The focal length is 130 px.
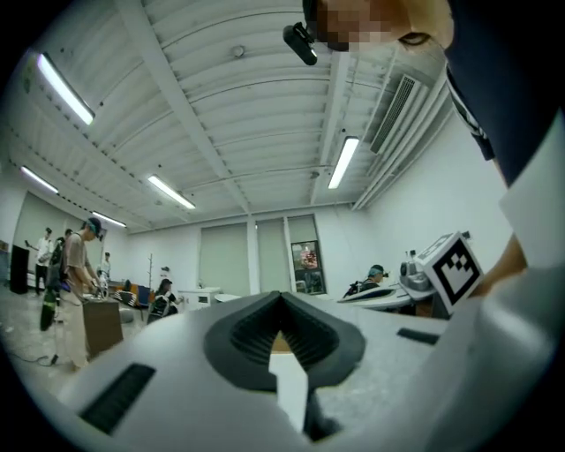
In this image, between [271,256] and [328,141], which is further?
[271,256]

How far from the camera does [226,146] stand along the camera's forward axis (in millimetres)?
1788

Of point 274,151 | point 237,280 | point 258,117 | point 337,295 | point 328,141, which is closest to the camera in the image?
point 258,117

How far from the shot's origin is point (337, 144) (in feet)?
6.24

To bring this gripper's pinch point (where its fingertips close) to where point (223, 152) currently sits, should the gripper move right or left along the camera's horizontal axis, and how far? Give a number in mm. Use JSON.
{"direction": "left", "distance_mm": 925}

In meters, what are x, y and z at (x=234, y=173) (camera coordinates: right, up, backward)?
(-0.895, 1.012, -2.368)

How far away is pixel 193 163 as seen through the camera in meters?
1.95

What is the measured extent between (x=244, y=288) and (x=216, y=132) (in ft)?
11.09

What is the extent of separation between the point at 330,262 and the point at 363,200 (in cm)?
179.6

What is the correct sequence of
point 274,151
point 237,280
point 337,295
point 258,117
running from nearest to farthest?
1. point 258,117
2. point 274,151
3. point 337,295
4. point 237,280

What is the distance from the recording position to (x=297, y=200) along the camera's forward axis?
11.624 feet

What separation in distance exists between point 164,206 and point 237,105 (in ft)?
9.48

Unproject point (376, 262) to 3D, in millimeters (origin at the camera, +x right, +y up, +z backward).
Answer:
(2498, -955, -3001)

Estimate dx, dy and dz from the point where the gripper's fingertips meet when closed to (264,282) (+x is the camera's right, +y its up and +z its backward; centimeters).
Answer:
(-44.0, -139.8, -313.0)

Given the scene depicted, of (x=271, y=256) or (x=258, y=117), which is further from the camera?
(x=271, y=256)

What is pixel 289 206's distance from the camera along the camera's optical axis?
11.523ft

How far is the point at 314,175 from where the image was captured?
206.0cm

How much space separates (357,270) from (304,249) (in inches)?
59.15

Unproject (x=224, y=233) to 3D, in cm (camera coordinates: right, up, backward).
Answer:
(-167.2, -21.2, -375.6)

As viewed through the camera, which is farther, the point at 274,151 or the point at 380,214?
the point at 380,214

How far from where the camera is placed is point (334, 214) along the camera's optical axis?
3.59 m

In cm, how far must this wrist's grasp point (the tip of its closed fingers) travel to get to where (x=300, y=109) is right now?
199.6

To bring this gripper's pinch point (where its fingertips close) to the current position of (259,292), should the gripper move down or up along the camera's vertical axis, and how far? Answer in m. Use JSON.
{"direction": "down", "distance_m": 1.567}

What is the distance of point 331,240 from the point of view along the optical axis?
3353 mm

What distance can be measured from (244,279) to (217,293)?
779mm

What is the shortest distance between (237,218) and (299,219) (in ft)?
5.98

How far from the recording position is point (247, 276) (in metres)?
3.32
